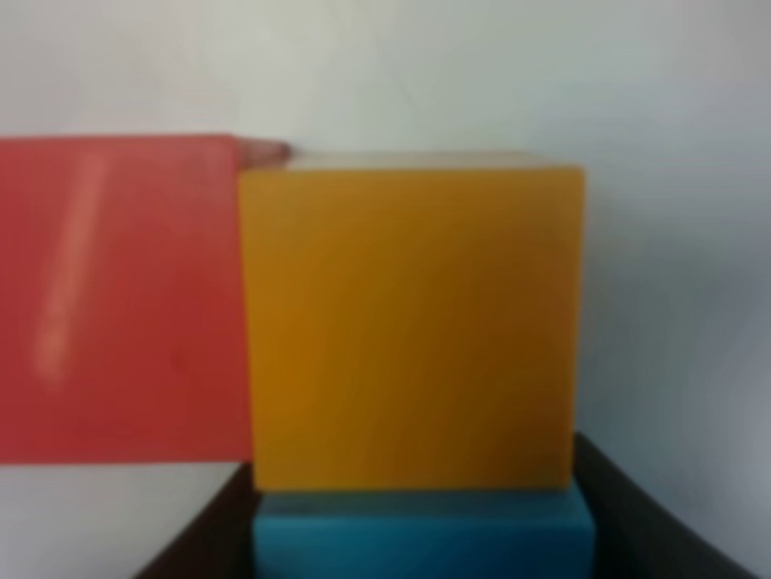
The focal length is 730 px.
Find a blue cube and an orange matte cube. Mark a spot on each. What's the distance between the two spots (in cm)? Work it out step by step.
Blue cube: pixel (466, 533), depth ≈ 8.8 cm
Orange matte cube: pixel (411, 280), depth ≈ 8.3 cm
Difference across the image ≈ 3.1 cm
Depth difference = 8.8 - 8.3 = 0.5 cm
Straight-line distance = √(difference across the image² + depth difference²) = √(3.1² + 0.5²) = 3.1 cm
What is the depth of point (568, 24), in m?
0.122
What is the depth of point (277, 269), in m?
0.083
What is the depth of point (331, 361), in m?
0.085
